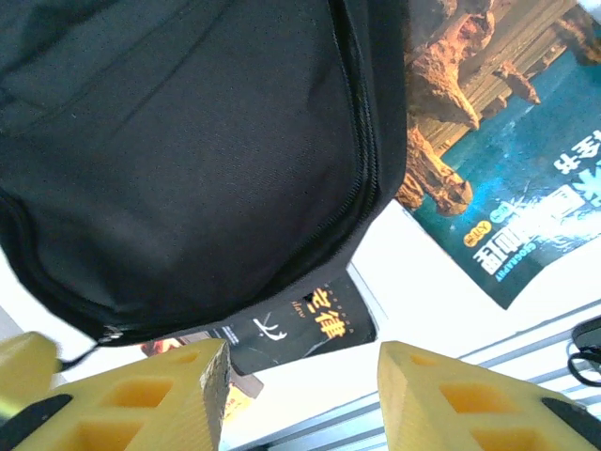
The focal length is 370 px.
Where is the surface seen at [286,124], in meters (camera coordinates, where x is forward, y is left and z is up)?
(0.231, 0.007, 0.063)

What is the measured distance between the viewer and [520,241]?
0.266 metres

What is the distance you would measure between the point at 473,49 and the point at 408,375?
0.777ft

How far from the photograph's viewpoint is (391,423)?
0.273 feet

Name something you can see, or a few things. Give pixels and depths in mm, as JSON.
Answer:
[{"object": "black book", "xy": [300, 320], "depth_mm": 373}, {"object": "blue geography book", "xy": [507, 160], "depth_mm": 251}]

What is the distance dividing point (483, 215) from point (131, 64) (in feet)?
0.876

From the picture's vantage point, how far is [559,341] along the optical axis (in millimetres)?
292

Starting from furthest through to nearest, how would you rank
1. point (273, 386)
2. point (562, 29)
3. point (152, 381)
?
1. point (273, 386)
2. point (562, 29)
3. point (152, 381)

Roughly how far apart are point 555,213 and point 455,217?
0.208 feet

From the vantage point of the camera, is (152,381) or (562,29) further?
(562,29)

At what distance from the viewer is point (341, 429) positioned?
1.414ft

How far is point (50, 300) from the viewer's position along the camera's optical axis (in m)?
0.245

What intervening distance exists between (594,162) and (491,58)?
0.304 feet

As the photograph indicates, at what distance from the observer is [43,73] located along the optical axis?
0.258 meters

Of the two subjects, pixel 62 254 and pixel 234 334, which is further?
pixel 234 334

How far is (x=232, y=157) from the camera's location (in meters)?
0.244

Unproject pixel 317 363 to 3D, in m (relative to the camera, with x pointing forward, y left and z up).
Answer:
(0.401, -0.021, -0.150)

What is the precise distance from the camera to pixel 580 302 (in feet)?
0.897
